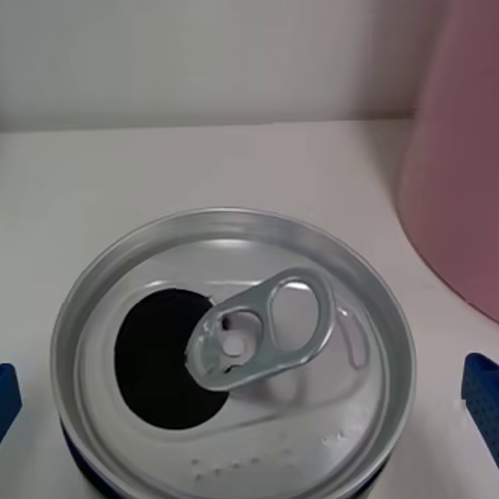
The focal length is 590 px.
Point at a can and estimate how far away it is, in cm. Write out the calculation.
Pixel: (222, 415)
Edges: (88, 482), (413, 366)
Size in pixels = sqrt((413 - 88)^2 + (482 - 366)^2) = 345 px
Real size ≈ 4.8 cm
Depth = focal length * real size / size in pixels = 590 * 4.8 / 345 = 8.2 cm
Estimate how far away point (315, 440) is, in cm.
7.7
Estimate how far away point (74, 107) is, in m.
0.280
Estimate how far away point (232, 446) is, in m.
0.076
